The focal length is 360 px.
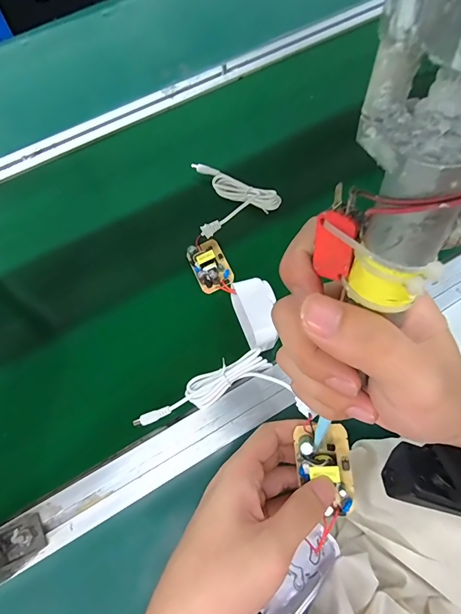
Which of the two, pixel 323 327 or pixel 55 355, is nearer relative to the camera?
pixel 323 327

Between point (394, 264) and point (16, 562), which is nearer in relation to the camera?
point (394, 264)

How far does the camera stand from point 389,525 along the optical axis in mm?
270

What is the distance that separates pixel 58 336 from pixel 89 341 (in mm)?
37

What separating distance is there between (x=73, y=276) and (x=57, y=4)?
2.23 m

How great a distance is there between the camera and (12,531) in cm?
30.4

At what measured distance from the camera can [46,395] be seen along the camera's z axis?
41.9 centimetres

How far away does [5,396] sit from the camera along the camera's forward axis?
391 mm

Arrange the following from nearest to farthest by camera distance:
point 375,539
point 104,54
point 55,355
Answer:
point 375,539
point 55,355
point 104,54

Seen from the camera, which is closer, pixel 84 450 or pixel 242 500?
pixel 242 500

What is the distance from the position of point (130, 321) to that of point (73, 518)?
257mm

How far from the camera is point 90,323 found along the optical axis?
48.7cm

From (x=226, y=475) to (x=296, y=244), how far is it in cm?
15.3

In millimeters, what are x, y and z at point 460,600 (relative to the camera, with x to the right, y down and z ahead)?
(145, 185, 229)

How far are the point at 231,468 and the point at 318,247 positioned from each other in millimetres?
155

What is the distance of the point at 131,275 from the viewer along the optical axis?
52.2 cm

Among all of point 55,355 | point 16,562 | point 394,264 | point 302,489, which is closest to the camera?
point 394,264

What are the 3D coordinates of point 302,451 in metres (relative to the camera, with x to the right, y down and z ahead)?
(0.049, 0.098, 0.247)

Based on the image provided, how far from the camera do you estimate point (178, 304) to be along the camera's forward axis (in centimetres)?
53.6

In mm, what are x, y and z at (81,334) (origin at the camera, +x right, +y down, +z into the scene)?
(-195, 37, 477)

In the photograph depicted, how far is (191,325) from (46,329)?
0.19 m

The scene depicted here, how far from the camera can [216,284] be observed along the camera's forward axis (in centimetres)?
39.5

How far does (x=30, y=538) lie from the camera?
29.7cm
